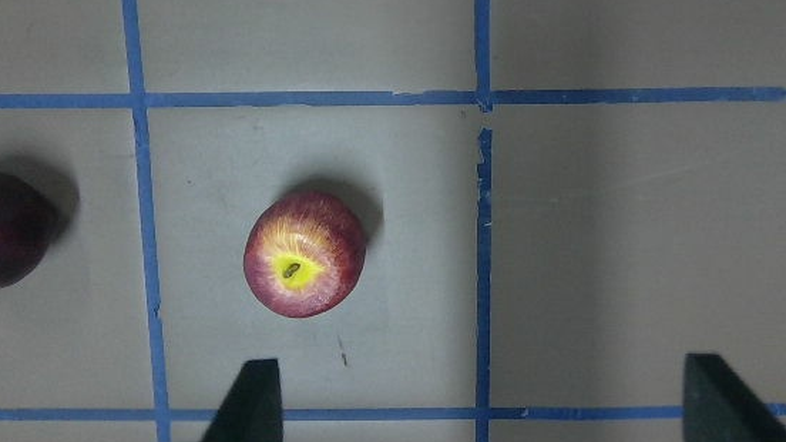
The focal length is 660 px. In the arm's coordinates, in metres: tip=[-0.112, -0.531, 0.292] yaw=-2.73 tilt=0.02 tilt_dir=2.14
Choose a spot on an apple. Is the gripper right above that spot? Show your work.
Apple: pixel (304, 257)
Where the gripper would land: (445, 154)
Offset right in the picture ≈ -0.091 m
Offset up in the picture ≈ -0.054 m
Picture right, in the arm's axes = (cos(yaw), sin(yaw)) = (cos(-2.73), sin(-2.73)) = (-0.916, -0.400)
Picture up, in the arm's axes = (-sin(yaw), cos(yaw)) = (0.400, -0.916)
Move = offset right × picture right + offset up × picture up = -0.091 × (-0.916, -0.400) + (-0.054) × (0.400, -0.916) = (0.062, 0.086) m
Target = tip + move = (-0.112, -0.531) + (0.062, 0.086) = (-0.050, -0.445) m
Distance to move = √(0.062² + 0.086²) = 0.106 m
Lined up (within 0.02 m)? 0.106 ≥ 0.02, so no
